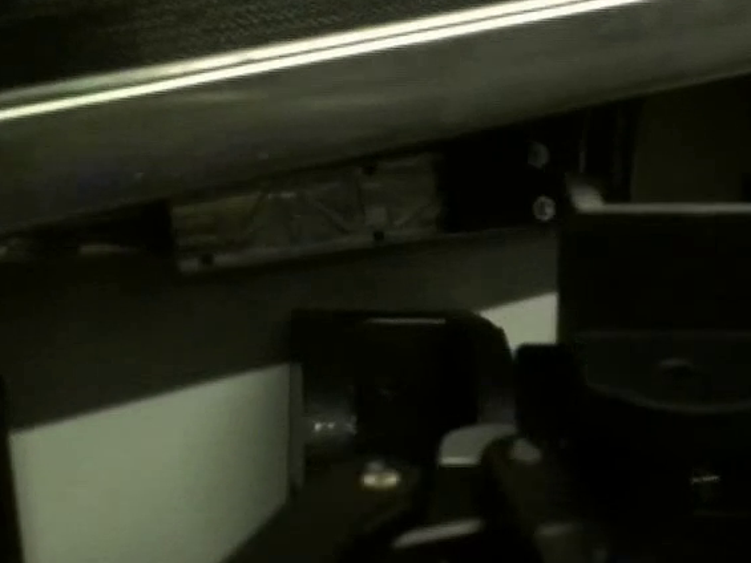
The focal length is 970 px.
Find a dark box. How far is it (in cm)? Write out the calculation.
Location: (695, 283)
Endpoints: (692, 203), (695, 331)
Size in the image = sqrt((695 - 692)^2 + (331 - 203)^2) = 128 px
True size ≈ 2.0 cm
Depth = focal length * true size / size in the image = 970 * 2.0 / 128 = 15.2 cm
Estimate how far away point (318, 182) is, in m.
0.216
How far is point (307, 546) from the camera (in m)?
0.105
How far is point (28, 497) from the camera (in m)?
0.217
